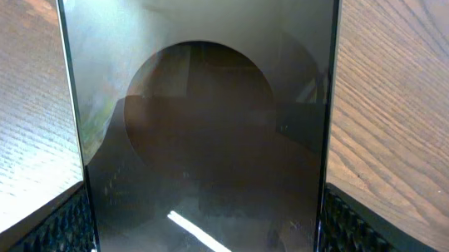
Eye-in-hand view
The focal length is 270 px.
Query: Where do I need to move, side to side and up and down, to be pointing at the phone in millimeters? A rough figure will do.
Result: 3 mm to the left and 57 mm up.
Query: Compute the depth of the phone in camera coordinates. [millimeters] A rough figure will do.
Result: 75 mm.
